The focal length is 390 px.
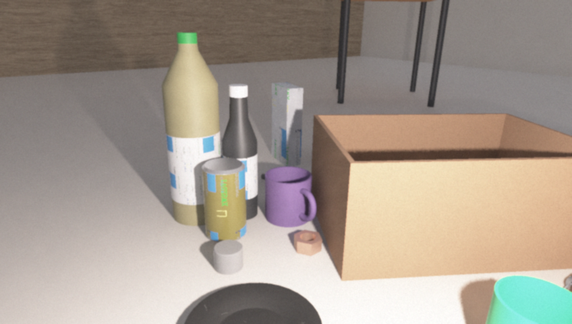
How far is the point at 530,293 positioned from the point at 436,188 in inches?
6.07

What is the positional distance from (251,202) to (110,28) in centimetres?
232.9

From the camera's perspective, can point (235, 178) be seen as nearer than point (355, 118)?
Yes

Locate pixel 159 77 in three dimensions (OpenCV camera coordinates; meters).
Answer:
(-0.755, -0.502, 2.314)

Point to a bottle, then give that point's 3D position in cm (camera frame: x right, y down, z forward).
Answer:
[242, 144], at (-7.1, -2.9, 63.3)

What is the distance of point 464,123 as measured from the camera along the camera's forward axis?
74.1 cm

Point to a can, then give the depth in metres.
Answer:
(224, 198), 0.581 metres

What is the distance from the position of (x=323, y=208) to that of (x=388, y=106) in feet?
3.60

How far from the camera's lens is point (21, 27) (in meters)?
2.22

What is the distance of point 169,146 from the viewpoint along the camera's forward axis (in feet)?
2.05

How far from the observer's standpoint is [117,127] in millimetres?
1250

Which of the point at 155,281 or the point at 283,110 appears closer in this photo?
the point at 155,281

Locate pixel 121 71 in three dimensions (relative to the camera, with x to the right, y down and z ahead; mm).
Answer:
(-1094, -604, 2580)

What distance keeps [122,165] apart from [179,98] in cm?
42.2

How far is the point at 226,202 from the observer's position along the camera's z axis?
1.913 ft

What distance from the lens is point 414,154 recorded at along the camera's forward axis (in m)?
0.75

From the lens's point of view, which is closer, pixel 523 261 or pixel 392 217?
pixel 392 217

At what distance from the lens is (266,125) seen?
4.260 ft

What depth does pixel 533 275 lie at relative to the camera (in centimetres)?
54.5

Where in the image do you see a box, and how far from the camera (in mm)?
[287,123], 898 mm
